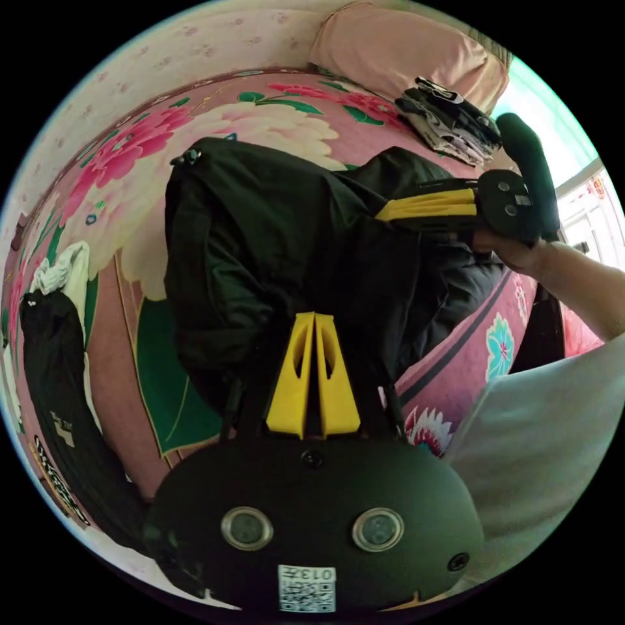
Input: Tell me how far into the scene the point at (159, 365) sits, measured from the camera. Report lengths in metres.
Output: ~0.157 m.
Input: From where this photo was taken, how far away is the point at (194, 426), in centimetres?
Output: ~15.2 cm.
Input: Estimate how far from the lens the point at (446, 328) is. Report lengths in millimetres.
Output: ~192 mm.
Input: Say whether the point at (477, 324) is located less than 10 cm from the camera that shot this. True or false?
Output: False.
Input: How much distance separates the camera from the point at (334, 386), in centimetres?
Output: ~7.5 cm.
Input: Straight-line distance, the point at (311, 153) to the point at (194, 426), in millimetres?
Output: ~459 mm.
